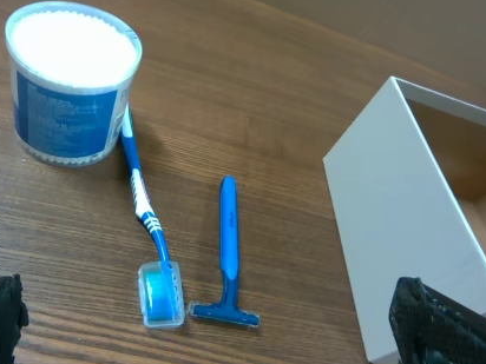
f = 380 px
Measured sideways from the fingers, the position of the blue razor located at x=223, y=311 is 0.9 centimetres right.
In the comparison of the blue toothbrush located at x=159, y=284 and the white-lidded blue jar, the gripper's nearest is the blue toothbrush.
Projected onto the approach axis, the distance from the fingertips to the blue razor located at x=223, y=311 comes to 9.6 centimetres.
